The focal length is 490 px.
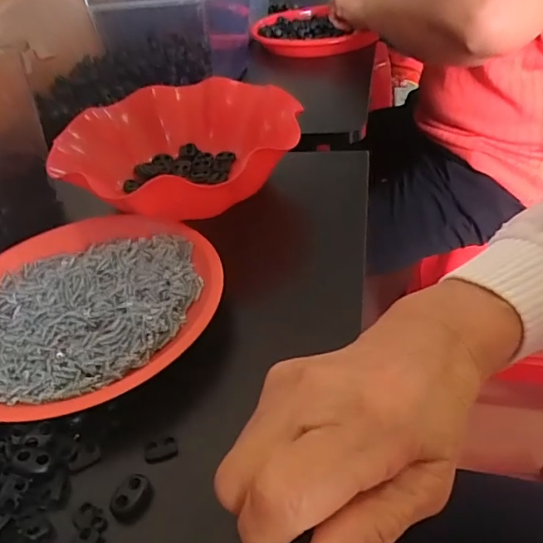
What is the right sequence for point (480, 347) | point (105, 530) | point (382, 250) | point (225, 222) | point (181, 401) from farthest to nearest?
point (382, 250), point (225, 222), point (181, 401), point (105, 530), point (480, 347)

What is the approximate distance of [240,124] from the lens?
52.3 centimetres

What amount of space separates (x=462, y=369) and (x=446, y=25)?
1.630ft

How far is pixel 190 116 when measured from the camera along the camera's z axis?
538mm

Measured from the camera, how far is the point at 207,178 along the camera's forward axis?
19.52 inches

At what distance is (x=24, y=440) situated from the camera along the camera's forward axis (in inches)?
10.67

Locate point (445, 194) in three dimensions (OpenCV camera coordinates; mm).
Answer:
(287, -127, 811)

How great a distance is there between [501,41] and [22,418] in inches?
22.76

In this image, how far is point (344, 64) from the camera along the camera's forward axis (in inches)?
34.14

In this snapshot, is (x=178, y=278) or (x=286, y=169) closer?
(x=178, y=278)

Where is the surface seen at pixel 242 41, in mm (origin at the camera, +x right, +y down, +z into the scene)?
(-47, -380, 813)

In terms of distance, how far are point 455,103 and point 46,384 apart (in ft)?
2.462

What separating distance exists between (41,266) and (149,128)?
0.223 m

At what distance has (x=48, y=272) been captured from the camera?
0.384 m

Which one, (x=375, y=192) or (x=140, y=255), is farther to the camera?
(x=375, y=192)

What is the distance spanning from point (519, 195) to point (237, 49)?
0.518 meters

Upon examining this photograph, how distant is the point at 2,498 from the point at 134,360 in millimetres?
99

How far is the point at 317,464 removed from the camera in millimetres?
156

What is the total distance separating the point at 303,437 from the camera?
0.167m

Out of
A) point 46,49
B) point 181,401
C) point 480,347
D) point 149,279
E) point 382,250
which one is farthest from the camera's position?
point 382,250

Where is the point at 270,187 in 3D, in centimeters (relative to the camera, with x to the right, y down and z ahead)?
(-0.1, -8.6, 50.1)

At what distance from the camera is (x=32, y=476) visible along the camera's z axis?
0.255m

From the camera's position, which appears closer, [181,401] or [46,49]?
[181,401]
